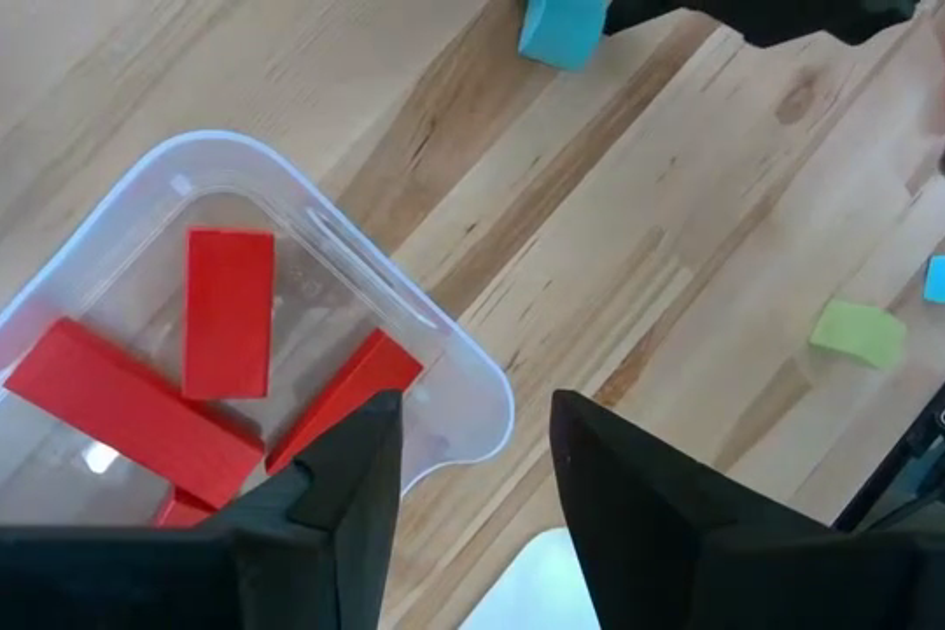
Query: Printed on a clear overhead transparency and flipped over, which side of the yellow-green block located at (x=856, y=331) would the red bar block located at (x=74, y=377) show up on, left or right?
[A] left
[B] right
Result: [B] right
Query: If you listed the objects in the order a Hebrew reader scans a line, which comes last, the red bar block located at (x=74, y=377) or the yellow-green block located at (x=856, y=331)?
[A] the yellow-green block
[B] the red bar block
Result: [B] the red bar block
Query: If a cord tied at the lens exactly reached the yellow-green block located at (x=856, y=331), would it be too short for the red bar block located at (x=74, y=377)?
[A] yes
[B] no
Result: [B] no
